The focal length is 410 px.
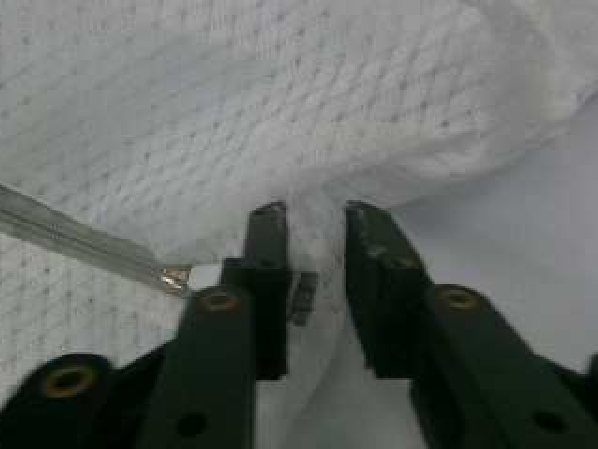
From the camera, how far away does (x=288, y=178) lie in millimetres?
114

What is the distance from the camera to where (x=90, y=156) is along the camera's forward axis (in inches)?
5.58

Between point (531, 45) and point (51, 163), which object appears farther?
point (51, 163)

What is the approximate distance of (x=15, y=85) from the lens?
0.135 meters

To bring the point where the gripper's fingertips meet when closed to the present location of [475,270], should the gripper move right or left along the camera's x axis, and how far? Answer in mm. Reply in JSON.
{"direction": "right", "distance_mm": 43}

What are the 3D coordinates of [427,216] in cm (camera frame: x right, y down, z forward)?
(3.5, -0.2, 11.2)

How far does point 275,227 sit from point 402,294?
1.29 inches

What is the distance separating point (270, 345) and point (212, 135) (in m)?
0.078

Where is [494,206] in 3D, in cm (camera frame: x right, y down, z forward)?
(5.7, -0.5, 12.0)

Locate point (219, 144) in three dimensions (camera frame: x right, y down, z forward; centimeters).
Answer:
(-2.5, -2.5, 12.9)

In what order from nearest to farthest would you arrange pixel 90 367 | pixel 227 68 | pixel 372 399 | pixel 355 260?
pixel 90 367
pixel 355 260
pixel 372 399
pixel 227 68

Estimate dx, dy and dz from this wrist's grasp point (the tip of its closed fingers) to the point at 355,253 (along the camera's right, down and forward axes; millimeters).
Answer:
(5, -2, -24)

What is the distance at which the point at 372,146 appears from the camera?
11.0cm

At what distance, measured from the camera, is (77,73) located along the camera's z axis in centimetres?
13.4

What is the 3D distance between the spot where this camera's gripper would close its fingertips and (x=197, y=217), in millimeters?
40

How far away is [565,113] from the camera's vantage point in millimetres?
102

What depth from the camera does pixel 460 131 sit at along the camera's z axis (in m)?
0.105

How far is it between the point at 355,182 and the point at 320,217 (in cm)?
1.4

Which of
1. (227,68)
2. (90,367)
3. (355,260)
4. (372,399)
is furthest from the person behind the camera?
(227,68)

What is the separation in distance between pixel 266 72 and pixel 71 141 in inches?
2.89

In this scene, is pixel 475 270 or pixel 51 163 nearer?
pixel 475 270

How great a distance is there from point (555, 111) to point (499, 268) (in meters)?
0.043

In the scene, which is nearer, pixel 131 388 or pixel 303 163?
pixel 131 388

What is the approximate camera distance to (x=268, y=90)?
0.129 m

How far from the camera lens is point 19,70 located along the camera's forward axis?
134 mm

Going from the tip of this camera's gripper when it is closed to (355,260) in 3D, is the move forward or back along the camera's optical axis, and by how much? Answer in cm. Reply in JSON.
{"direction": "back", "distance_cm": 2.4}

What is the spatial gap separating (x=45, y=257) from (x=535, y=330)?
154 mm
